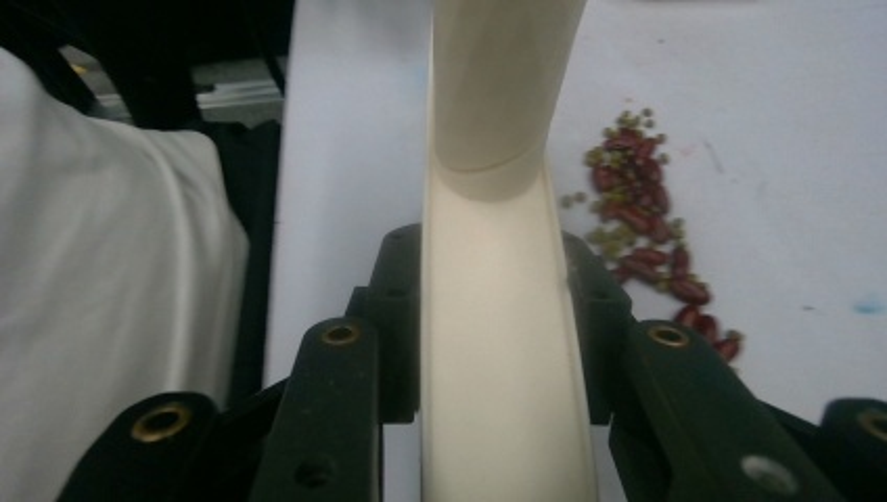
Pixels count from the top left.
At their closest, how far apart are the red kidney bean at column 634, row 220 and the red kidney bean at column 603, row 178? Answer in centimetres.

1.3

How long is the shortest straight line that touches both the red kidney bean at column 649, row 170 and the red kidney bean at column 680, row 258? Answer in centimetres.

3.7

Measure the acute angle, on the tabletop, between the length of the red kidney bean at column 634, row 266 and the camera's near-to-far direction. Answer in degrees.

54

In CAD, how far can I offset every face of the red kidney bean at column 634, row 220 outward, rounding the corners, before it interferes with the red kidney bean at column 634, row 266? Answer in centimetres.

1.6

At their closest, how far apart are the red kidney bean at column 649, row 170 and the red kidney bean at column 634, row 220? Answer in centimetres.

2.0

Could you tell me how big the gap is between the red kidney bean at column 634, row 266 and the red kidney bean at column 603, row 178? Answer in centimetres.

3.9

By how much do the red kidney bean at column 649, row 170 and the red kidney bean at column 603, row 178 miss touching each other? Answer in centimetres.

1.1

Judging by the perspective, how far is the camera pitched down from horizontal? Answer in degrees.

56

